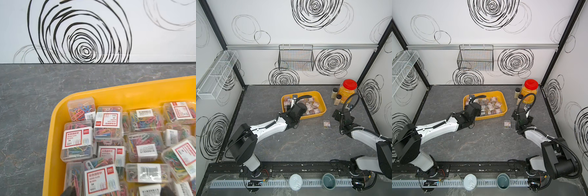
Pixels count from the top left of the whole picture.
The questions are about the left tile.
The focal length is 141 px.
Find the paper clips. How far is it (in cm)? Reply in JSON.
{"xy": [145, 145], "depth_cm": 26.5}
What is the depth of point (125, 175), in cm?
24.3
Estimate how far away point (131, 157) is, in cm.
25.7
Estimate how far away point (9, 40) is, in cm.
44.1
